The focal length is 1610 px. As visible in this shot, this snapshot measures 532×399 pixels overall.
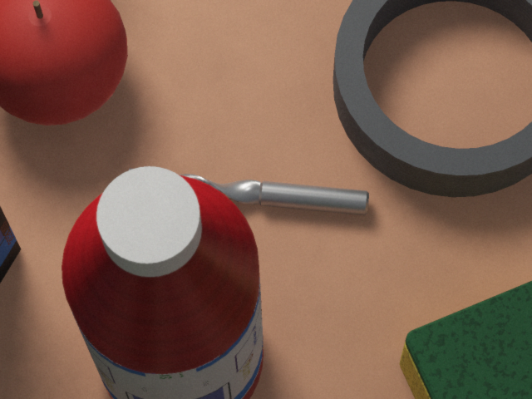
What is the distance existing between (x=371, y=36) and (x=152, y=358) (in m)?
0.208

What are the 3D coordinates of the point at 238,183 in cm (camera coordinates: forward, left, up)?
(63.5, 1.1, 0.6)

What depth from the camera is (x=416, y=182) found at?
2.073 feet

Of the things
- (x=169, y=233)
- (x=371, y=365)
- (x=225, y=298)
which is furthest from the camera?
(x=371, y=365)

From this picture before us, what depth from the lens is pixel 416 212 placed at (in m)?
0.637

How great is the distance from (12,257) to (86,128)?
0.062 meters

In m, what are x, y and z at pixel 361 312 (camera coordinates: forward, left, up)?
(0.623, -0.037, -0.044)

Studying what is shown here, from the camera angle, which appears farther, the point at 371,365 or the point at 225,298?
the point at 371,365

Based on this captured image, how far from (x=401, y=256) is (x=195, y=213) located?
0.588 ft

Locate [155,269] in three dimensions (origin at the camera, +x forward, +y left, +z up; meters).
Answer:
(0.469, 0.032, -0.020)

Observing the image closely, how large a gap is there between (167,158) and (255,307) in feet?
0.448

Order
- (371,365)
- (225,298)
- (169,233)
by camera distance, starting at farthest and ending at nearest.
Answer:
(371,365), (225,298), (169,233)

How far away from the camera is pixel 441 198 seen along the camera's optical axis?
0.638m

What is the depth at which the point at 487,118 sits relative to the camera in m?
0.650

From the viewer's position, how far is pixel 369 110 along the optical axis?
2.053 feet

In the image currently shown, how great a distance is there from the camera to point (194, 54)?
66.2cm

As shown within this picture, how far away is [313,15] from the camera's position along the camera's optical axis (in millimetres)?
667

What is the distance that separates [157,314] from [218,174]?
0.526ft

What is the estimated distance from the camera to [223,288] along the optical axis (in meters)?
0.497

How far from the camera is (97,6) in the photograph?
24.25 inches

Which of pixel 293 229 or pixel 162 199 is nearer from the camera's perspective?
pixel 162 199

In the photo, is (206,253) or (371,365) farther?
(371,365)

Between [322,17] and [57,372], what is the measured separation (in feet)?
0.600
